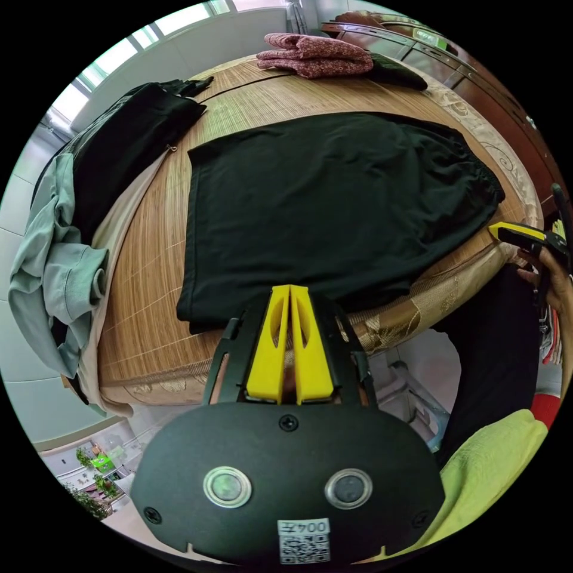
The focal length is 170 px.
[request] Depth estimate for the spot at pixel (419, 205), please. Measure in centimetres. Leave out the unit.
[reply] 16.8
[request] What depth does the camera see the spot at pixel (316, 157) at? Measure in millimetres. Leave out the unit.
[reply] 201
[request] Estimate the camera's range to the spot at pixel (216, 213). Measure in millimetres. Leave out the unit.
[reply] 210
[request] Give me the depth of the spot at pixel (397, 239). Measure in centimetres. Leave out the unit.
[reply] 17.0
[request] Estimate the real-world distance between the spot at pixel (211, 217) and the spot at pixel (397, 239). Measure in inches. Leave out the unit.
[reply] 9.6
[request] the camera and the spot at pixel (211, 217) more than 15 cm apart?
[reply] Yes
